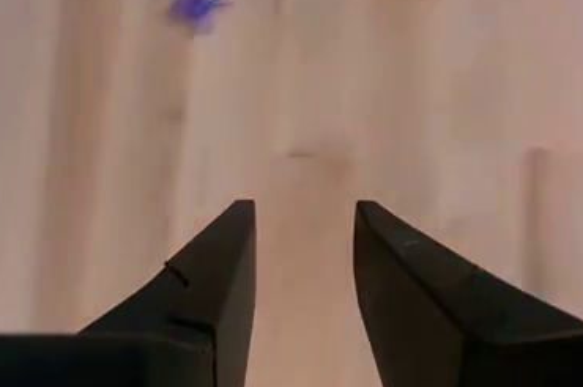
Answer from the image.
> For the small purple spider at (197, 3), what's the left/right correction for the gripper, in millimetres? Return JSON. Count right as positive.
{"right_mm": -48}
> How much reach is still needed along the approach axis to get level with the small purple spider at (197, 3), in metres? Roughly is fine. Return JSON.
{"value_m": 0.19}
